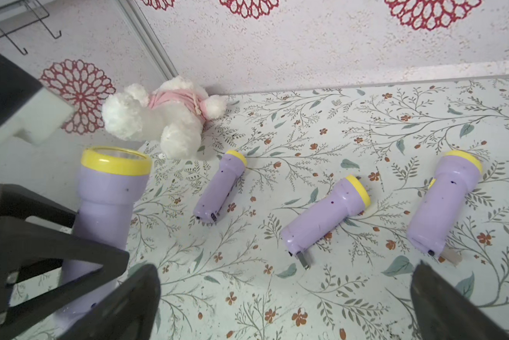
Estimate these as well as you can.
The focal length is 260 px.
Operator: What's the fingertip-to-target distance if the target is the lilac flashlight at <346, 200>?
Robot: About 9.7 in from the lilac flashlight at <346, 200>.
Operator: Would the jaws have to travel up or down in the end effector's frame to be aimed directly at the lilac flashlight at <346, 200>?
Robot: It's down.
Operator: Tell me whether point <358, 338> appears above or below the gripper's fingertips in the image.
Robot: In the image, point <358, 338> is below the gripper's fingertips.
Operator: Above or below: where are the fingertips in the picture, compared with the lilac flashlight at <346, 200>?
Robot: In the picture, the fingertips are below the lilac flashlight at <346, 200>.
